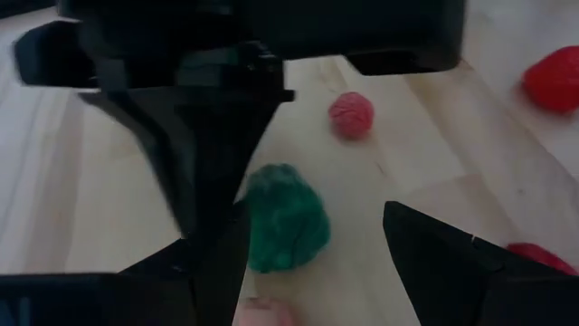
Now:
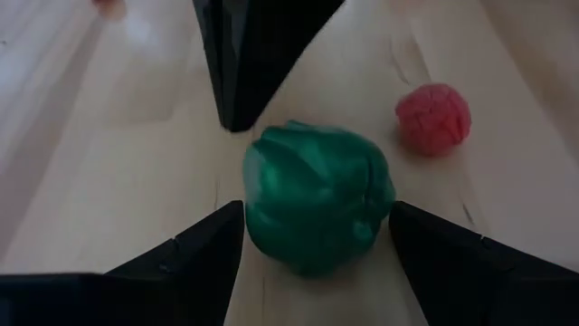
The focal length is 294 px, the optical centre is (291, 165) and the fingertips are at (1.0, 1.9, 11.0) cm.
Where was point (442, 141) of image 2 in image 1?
[359, 128]
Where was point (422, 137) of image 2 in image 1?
[346, 126]
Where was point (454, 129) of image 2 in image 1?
[364, 119]
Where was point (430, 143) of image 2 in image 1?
[351, 130]
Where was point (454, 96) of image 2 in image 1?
[362, 99]
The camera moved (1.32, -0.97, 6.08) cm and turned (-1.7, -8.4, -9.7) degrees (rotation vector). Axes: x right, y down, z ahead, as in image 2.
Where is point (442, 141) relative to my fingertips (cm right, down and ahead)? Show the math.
Match in image 1: (359, 128)
Lens distortion: small
With the camera's turn undone = (359, 128) rotated by (1.7, 8.4, 9.7) degrees = (413, 134)
Shift in x = 413 - 442 = -29 px
Pixels from centre = 413 - 291 = 122 px
Depth = (focal length * move right - pixels from centre * move ahead) / shift = (294 * 1.32 - 122 * 6.08) / (-29) = (388.08 - 741.76) / (-29) = -353.68 / (-29) = 12.2 cm
Right of the camera = (x - centre x) * depth / focal length = (442 - 291) * 12.2 / 294 = 6.3 cm
Down from the camera = (y - centre y) * depth / focal length = (141 - 165) * 12.2 / 294 = -1.0 cm
From the fingertips = (right, down, depth) - fingertips = (6.3, -1.0, 12.2) - (1.0, 1.9, 11.0) = (5.3, -2.9, 1.2) cm
Would closing now pinch that exact spot? no
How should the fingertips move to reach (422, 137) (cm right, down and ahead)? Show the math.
Match in image 1: (346, 126)
Lens distortion: small
With the camera's turn undone = (346, 126) rotated by (1.7, 8.4, 9.7) degrees = (399, 129)
Shift in x = 399 - 422 = -23 px
Pixels from centre = 399 - 291 = 108 px
Depth = (focal length * move right - pixels from centre * move ahead) / shift = (294 * 1.32 - 108 * 6.08) / (-23) = (388.08 - 656.64) / (-23) = -268.56 / (-23) = 11.7 cm
Right of the camera = (x - centre x) * depth / focal length = (422 - 291) * 11.7 / 294 = 5.2 cm
Down from the camera = (y - centre y) * depth / focal length = (137 - 165) * 11.7 / 294 = -1.1 cm
From the fingertips = (right, down, depth) - fingertips = (5.2, -1.1, 11.7) - (1.0, 1.9, 11.0) = (4.2, -3.0, 0.7) cm
Would closing now pinch that exact spot? no
